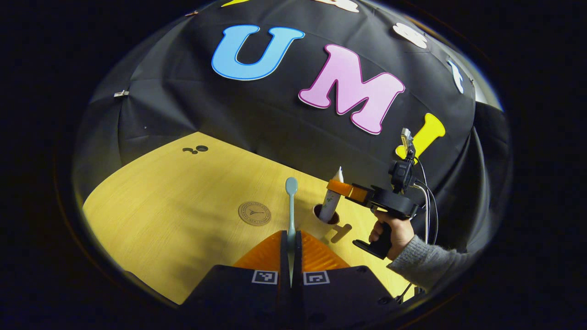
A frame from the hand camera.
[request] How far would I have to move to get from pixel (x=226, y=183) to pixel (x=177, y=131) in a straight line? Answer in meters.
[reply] 0.473 m
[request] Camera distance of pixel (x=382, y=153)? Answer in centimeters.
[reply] 56.9 cm
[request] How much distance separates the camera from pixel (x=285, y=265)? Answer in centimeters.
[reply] 7.4 cm
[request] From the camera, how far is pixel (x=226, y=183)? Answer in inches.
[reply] 16.9 in
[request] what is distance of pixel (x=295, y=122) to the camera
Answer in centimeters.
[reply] 53.8 cm
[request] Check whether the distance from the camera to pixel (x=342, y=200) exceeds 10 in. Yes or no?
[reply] yes
